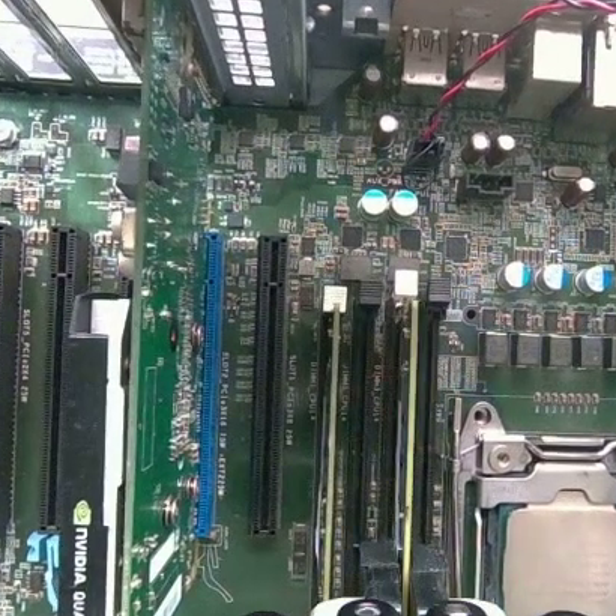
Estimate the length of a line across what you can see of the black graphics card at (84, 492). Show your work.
Real size ≈ 1.2 cm
Edges: (57, 491), (119, 494)
Size in pixels = sqrt((119 - 57)^2 + (494 - 491)^2) = 62 px
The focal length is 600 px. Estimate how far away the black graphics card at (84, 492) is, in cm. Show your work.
Distance = focal length * real size / size in pixels = 600 * 1.2 / 62 = 11.6 cm
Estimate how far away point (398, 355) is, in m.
0.181
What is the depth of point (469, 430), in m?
0.190
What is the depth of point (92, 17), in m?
0.142
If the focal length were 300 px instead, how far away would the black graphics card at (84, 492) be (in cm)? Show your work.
Distance = focal length * real size / size in pixels = 300 * 1.2 / 62 = 5.8 cm
